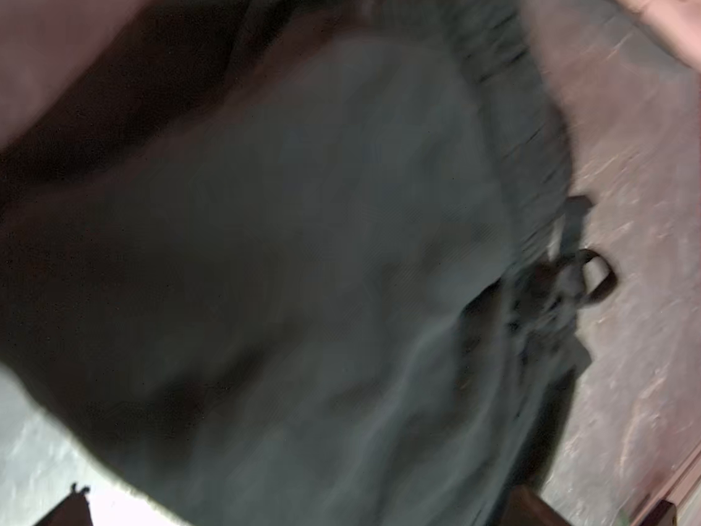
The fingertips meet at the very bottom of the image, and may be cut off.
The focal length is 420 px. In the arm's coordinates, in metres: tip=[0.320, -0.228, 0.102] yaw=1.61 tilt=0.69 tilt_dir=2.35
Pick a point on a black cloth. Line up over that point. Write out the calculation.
Black cloth: pixel (371, 120)
Spot straight below the gripper: (236, 460)
Offset right in the image ≈ 0.046 m
Offset up in the image ≈ 0.096 m
Image right, in the arm's axes = (cos(yaw), sin(yaw)) = (cos(1.61), sin(1.61)) = (-0.039, 0.999)
Image up, in the arm's axes = (-sin(yaw), cos(yaw)) = (-0.999, -0.039)
Move = offset right · image right + offset up · image up = 0.046 · (-0.039, 0.999) + 0.096 · (-0.999, -0.039) = (-0.098, 0.042) m
Goal = tip + move = (0.320, -0.228) + (-0.098, 0.042) = (0.222, -0.186) m
Length of the move = √((-0.098)² + 0.042²) = 0.107 m
Lined up before moving (within 0.02 m)? 0.107 ≥ 0.02, so no
